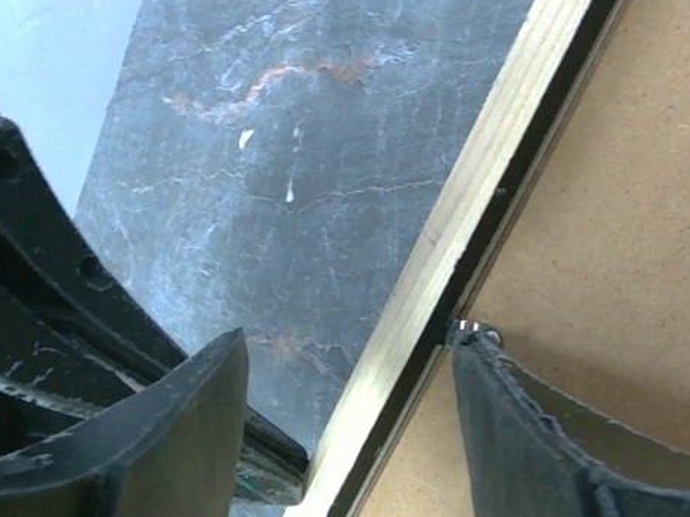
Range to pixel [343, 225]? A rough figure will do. Approximately 215 millimetres
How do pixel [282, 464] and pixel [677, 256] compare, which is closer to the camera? Pixel [677, 256]
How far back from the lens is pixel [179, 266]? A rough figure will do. Approximately 305 millimetres
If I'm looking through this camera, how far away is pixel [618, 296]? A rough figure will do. Approximately 133 millimetres
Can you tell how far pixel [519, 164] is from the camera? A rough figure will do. Approximately 148 millimetres
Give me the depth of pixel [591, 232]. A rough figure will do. Approximately 139 millimetres
